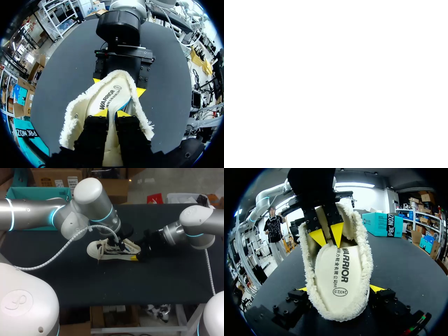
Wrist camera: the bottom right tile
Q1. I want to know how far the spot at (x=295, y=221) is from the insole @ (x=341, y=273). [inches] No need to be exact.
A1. 119 in.

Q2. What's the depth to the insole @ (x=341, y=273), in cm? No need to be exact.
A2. 8 cm.

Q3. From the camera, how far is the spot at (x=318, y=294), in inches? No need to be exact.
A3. 3 in.

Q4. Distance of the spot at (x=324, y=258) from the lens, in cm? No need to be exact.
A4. 9 cm.

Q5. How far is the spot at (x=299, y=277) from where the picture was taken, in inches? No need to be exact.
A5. 6 in.

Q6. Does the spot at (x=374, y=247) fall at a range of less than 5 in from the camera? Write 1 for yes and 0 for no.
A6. 0

